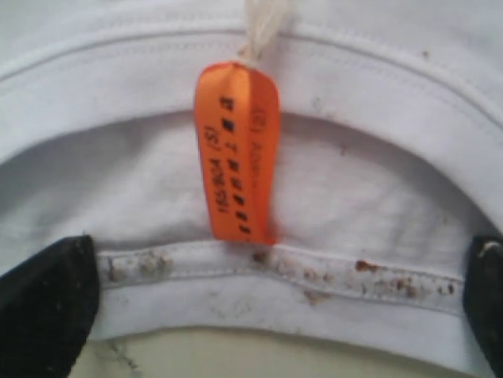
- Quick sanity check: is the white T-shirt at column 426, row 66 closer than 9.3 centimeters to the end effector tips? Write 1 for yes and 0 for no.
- 1
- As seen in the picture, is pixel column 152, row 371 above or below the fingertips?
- below
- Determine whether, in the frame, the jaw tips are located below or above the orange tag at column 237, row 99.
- below
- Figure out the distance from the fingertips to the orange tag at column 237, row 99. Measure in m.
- 0.053 meters
